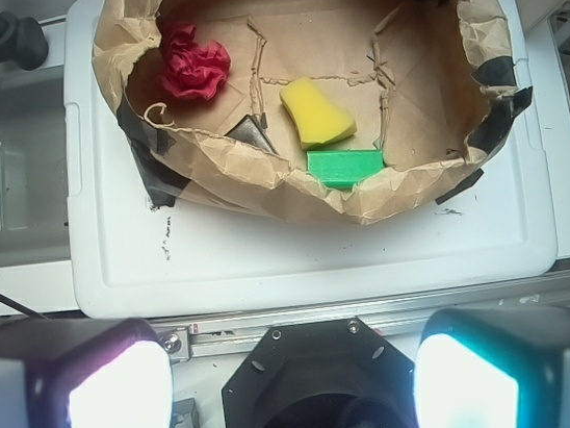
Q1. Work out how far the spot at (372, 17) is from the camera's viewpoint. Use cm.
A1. The spot at (372, 17) lies at roughly 30.1 cm from the camera.

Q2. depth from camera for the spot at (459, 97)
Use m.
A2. In camera coordinates, the spot at (459, 97) has a depth of 0.282 m.

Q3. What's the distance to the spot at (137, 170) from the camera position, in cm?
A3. The camera sees the spot at (137, 170) at a depth of 29.4 cm.

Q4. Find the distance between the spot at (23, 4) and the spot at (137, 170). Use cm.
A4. The real-world distance between the spot at (23, 4) and the spot at (137, 170) is approximately 20.7 cm.

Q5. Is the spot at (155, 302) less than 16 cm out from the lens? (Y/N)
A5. N

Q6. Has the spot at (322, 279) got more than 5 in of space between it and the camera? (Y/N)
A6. Y

